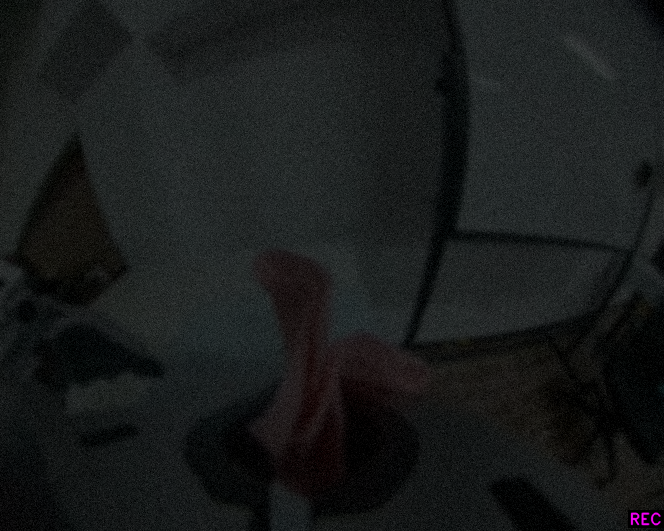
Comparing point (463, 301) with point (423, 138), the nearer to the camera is point (423, 138).
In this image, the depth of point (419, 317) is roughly 45 cm.
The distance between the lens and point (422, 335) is 94 cm.
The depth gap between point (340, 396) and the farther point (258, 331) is 11 cm.
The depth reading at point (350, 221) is 64 cm.
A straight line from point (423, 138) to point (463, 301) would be 73 cm long.
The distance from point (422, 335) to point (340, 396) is 104 cm.
